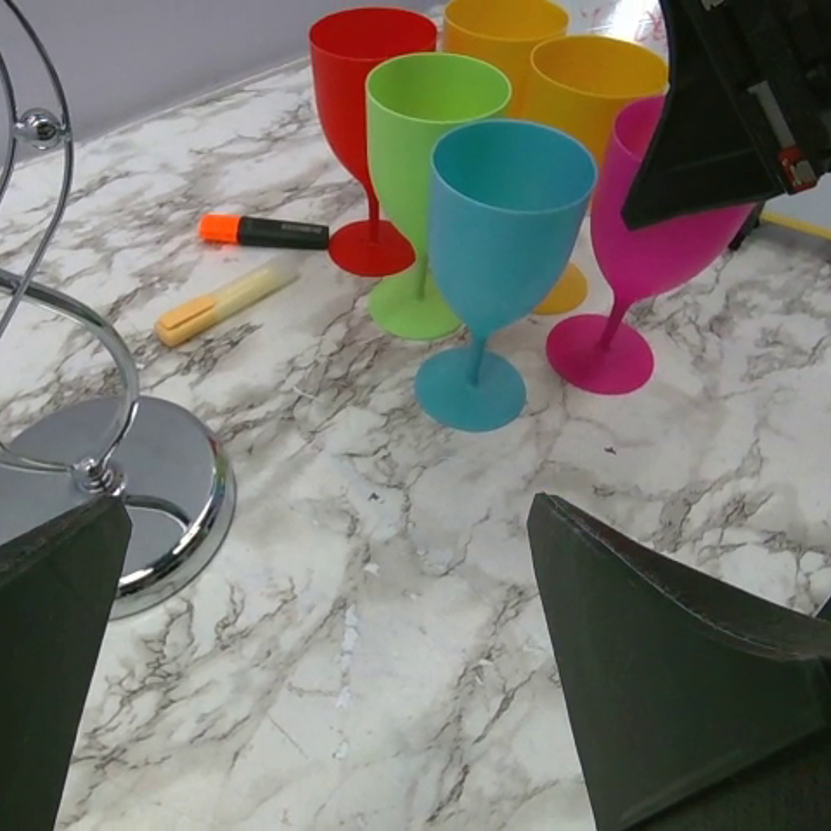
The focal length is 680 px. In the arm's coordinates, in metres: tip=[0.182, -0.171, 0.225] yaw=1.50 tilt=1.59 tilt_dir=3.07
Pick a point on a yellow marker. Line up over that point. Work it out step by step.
Yellow marker: pixel (208, 310)
Going straight down, the gripper lands at: (344, 768)
Error right in the image ≈ -0.100 m
Error up in the image ≈ 0.300 m
Image right, in the arm's axes = (cos(yaw), sin(yaw)) = (cos(1.50), sin(1.50)) = (0.071, 0.997)
Image up, in the arm's axes = (-sin(yaw), cos(yaw)) = (-0.997, 0.071)
Move = error right · image right + error up · image up = -0.100 · (0.071, 0.997) + 0.300 · (-0.997, 0.071) = (-0.306, -0.078) m
Goal = tip + move = (0.182, -0.171) + (-0.306, -0.078) = (-0.124, -0.249) m
Distance to move = √((-0.306)² + (-0.078)²) = 0.316 m
Lined up before the move (within 0.02 m)? 0.316 ≥ 0.02, so no
